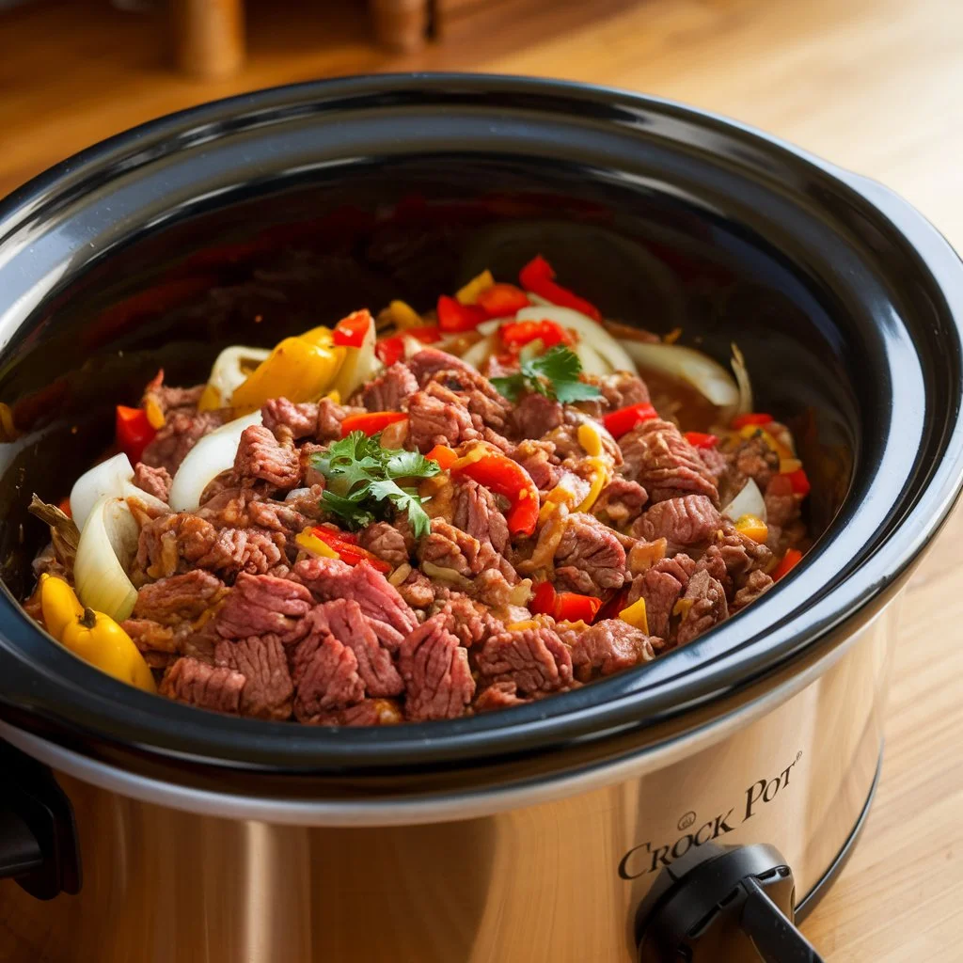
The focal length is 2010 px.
Camera distance of the parsley garnish at pixel (372,481)?
Answer:
~0.672m
How distant is the parsley garnish at pixel (372,481) from the sliced red bell pepper at pixel (508,487)?
Answer:
~0.049m
Of the shredded beef at pixel (434,672) and the yellow bell pepper slice at pixel (292,371), which is a longer way from the camera?
Answer:
the yellow bell pepper slice
How far does the sliced white onion at pixel (107,559) lie from the point of view of this shot?
Answer:
~0.677m
Would you say the browned meat piece at pixel (362,593) sits under 0.3m away from the camera? Reply YES or NO.
Answer:
NO
